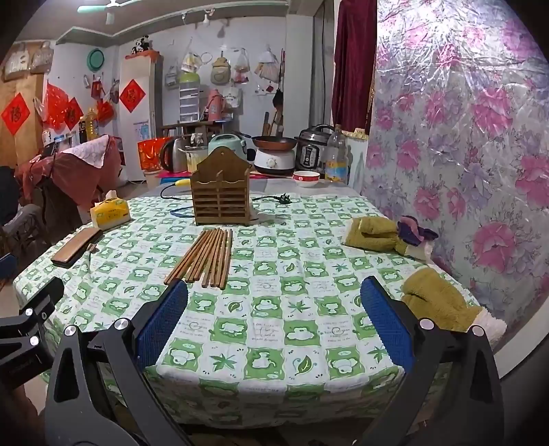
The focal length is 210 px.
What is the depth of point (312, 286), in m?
0.331
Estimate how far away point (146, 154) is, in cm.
191.3
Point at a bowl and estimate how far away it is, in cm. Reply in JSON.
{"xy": [305, 178], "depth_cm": 91.0}
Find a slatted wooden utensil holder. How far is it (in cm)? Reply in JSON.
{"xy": [220, 183], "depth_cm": 50.2}
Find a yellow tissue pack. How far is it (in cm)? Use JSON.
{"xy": [111, 212], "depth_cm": 48.1}
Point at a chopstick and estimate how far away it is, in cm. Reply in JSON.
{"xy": [229, 243], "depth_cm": 45.0}
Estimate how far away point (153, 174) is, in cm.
193.7
